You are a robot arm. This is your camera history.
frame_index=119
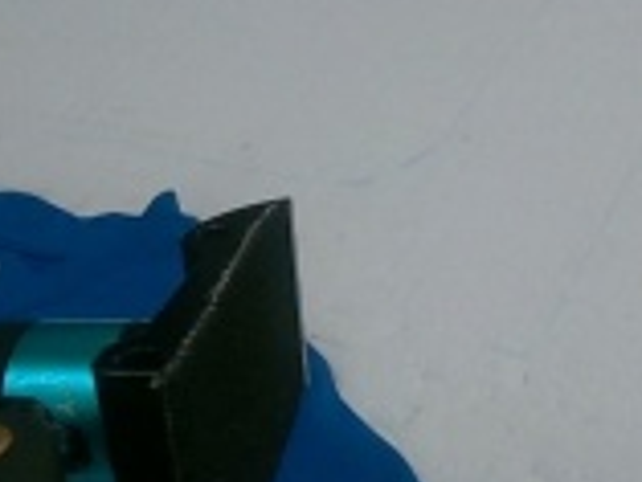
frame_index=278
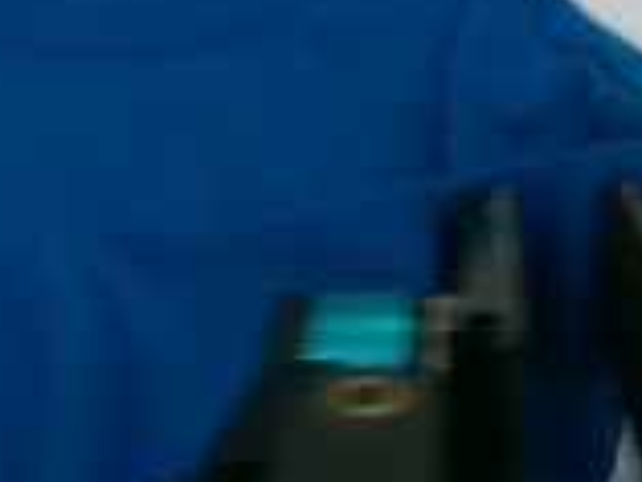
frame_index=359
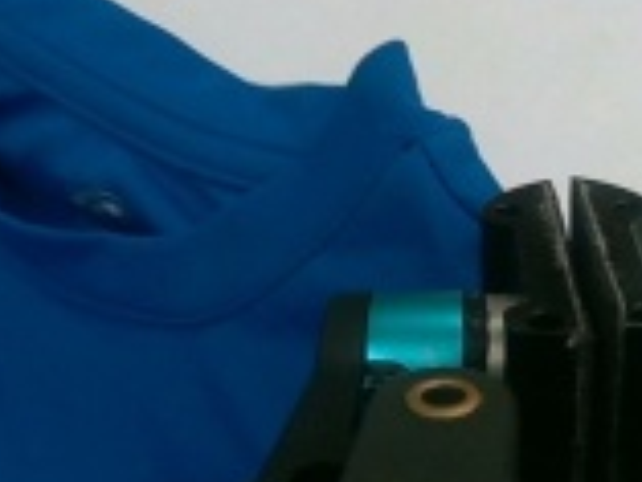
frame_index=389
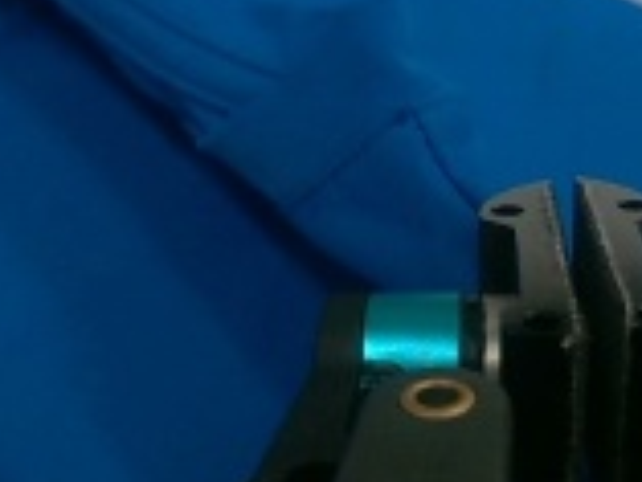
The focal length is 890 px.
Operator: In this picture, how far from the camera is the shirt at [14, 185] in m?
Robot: 0.187
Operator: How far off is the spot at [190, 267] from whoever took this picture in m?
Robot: 0.171
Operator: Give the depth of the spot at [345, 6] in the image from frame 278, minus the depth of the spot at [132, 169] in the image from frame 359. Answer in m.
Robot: -0.044
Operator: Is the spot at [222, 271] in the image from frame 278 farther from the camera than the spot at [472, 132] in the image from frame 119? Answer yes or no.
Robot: No.
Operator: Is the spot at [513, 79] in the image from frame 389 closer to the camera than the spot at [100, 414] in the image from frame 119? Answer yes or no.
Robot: No.
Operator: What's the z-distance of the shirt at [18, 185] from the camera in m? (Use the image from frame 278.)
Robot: 0.158
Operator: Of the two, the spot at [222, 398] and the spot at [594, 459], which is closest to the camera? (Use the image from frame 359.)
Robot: spot at [594, 459]
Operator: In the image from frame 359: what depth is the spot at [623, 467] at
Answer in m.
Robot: 0.083
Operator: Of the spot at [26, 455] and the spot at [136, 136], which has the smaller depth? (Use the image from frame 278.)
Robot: spot at [26, 455]
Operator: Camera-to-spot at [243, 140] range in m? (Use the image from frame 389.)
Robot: 0.168
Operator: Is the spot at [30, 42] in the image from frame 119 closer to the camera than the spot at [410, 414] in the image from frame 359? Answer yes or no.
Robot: No.
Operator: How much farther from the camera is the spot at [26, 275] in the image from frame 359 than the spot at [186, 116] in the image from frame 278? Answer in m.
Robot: 0.057
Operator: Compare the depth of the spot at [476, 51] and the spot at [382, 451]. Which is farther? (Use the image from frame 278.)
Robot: spot at [476, 51]
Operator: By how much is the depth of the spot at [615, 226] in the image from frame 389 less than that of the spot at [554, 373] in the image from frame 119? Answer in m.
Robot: 0.130
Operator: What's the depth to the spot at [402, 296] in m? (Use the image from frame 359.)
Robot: 0.095
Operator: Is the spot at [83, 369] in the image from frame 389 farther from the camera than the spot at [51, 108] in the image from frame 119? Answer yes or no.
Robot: No.
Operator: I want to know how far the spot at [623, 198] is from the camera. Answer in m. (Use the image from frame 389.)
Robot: 0.107
